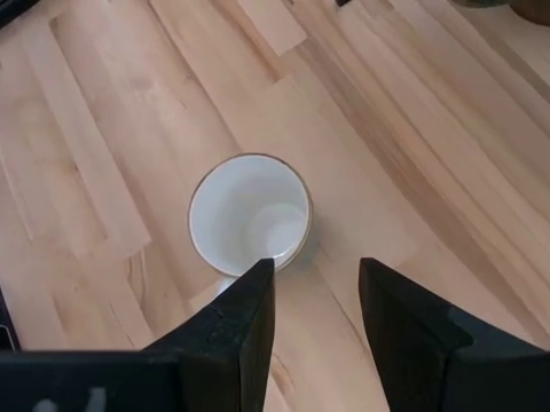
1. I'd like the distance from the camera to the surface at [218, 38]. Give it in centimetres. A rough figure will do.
46 centimetres
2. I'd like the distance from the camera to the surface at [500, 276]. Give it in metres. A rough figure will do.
0.33 metres
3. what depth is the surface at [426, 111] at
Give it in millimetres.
380 millimetres
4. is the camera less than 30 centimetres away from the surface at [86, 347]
No
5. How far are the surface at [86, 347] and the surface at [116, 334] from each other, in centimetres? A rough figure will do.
4 centimetres
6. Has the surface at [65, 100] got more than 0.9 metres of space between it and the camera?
No
